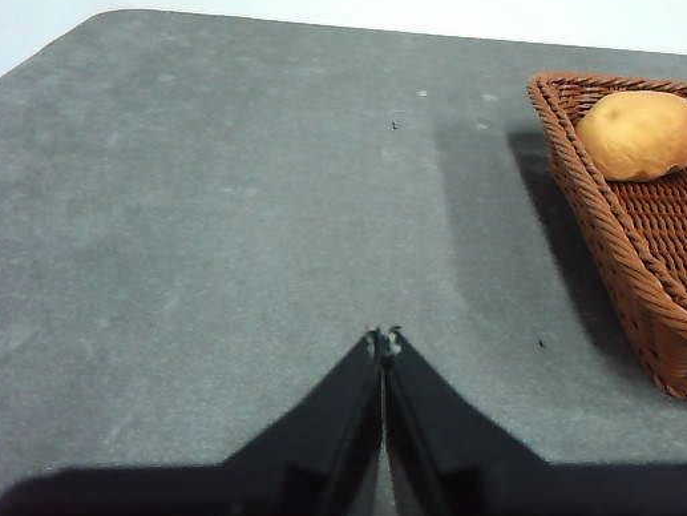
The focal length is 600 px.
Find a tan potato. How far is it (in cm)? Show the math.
Location: (641, 136)
Opposite edges: (642, 92), (642, 180)
Size in pixels = 180 - 92 = 88 px
Real size: about 5.9 cm
Distance = focal length * real size / size in pixels = 600 * 5.9 / 88 = 40.2 cm
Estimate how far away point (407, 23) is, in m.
0.714
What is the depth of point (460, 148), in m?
0.472
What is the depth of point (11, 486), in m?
0.215
